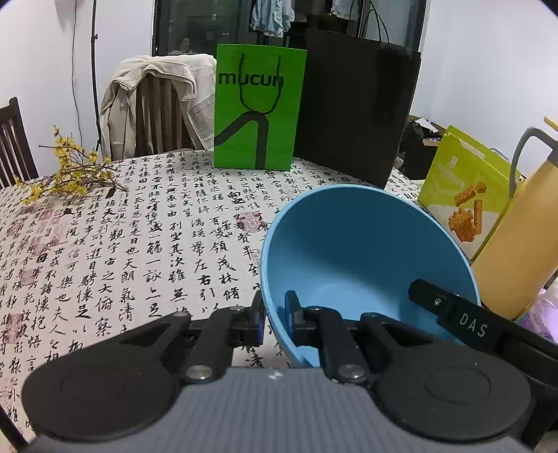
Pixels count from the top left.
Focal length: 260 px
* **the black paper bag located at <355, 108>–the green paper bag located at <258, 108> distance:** 21.4 cm
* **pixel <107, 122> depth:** 91.4 cm
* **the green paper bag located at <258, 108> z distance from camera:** 48.5 cm
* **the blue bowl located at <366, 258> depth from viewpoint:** 20.7 cm
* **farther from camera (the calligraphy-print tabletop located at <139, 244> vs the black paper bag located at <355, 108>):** The black paper bag
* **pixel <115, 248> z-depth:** 34.1 cm
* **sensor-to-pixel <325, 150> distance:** 60.5 cm
